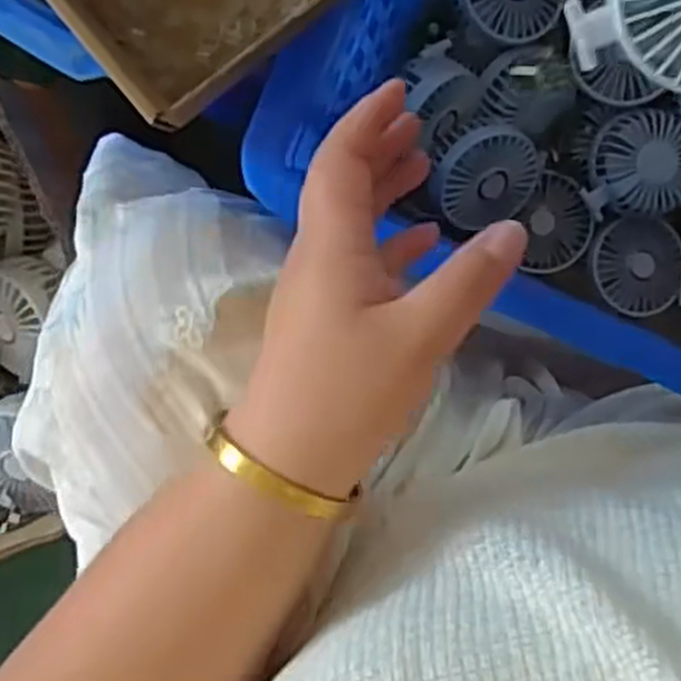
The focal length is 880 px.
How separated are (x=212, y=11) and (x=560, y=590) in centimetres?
27.8

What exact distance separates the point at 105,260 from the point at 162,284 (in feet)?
0.114

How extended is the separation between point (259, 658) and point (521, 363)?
0.258 meters

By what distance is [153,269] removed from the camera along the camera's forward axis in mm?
384

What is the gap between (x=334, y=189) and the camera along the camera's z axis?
0.312 metres

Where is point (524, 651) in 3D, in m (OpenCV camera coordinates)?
(0.057, 0.094, 0.266)

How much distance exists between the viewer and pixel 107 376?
1.240 feet

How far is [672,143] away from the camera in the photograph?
0.659 m

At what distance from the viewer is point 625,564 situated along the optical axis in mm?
284

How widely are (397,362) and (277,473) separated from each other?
0.183 ft

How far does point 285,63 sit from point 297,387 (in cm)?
17.2

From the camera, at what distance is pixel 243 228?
0.407m

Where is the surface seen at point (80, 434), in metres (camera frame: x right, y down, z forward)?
(-0.110, 0.040, 0.390)

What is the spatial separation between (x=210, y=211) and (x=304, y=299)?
0.427 feet

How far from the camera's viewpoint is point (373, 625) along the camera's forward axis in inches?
11.72

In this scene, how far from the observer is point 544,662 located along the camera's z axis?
0.261m

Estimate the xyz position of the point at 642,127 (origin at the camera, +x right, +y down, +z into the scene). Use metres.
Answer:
(0.237, -0.167, 0.664)

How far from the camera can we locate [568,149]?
2.387ft
